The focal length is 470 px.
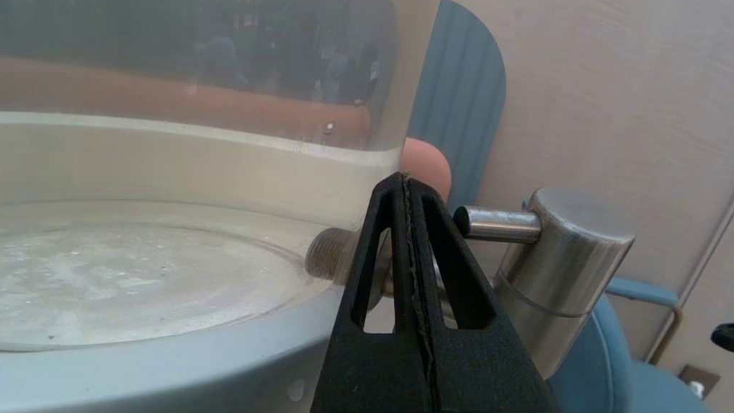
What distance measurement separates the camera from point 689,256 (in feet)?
3.479

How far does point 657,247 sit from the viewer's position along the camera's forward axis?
1.061 metres

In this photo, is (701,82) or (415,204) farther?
(701,82)

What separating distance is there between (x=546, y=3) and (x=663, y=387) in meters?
0.886

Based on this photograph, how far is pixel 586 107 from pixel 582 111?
0.010 meters

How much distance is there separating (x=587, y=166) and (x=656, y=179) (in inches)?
5.79

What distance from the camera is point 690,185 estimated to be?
3.278ft

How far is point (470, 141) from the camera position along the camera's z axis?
1000 mm

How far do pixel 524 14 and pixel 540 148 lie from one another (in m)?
0.270

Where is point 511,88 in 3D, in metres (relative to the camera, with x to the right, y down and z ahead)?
(0.294, -0.239, 0.962)

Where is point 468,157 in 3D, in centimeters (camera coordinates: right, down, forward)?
(21.7, -10.4, 101.3)

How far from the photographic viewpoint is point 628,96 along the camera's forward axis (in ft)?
3.097

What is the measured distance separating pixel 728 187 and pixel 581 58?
425 millimetres

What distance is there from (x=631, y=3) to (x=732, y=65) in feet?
0.763

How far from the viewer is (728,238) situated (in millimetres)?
1032

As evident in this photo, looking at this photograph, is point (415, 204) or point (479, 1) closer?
point (415, 204)

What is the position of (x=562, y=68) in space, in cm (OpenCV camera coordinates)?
(38.6, -27.1, 93.7)

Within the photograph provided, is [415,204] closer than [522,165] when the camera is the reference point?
Yes

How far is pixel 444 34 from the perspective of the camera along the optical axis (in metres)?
0.923

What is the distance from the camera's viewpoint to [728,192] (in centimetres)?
99.5

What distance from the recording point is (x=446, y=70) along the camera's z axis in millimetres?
949
